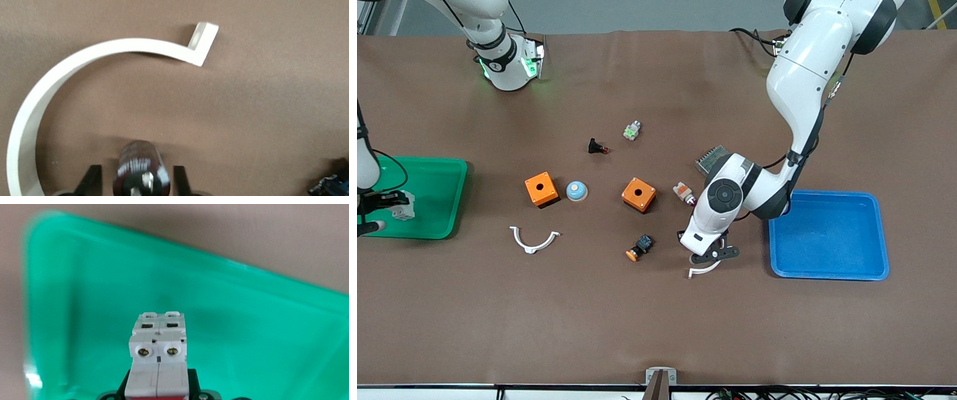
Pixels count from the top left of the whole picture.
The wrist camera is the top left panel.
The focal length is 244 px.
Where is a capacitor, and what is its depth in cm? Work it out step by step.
Location: (141, 176)
Edge pixels: (115, 176), (168, 176)
Span in the image = 168 - 115 = 53 px
True span ≈ 2.8 cm
Distance from the camera = focal length · true span / span in the image = 244 · 2.8 / 53 = 12.9 cm
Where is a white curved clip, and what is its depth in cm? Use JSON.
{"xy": [66, 69], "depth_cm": 13.4}
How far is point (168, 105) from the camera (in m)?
0.165
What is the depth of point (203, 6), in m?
0.157
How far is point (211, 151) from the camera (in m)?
0.172
